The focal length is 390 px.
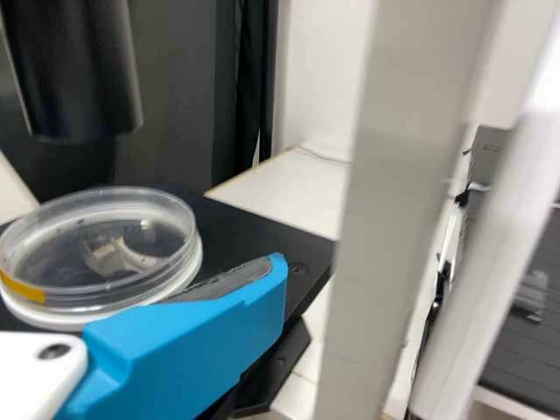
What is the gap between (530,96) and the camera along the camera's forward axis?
15.3 centimetres

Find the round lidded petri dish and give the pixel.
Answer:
[101, 254]
